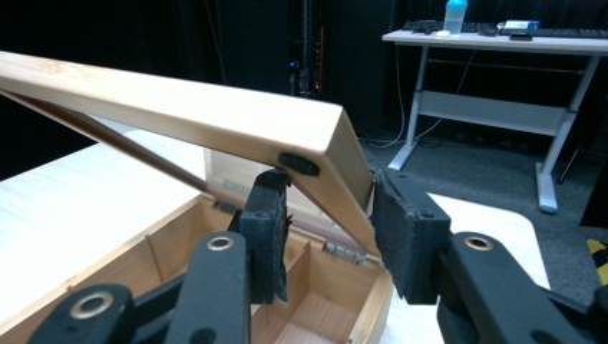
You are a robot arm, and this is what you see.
<question>nearer the camera? the spot at column 347, row 15 or the spot at column 286, row 16</question>
<answer>The spot at column 286, row 16</answer>
<question>Give a pixel on a small metal hinge, and its distance along the optical axis in feet. If it isn't there, say "N/A".</question>
<answer>column 342, row 251, 0.9 feet</answer>
<question>Guess how far the spot at column 287, row 89 is from the lens. (in feet)</question>
<answer>5.8 feet</answer>
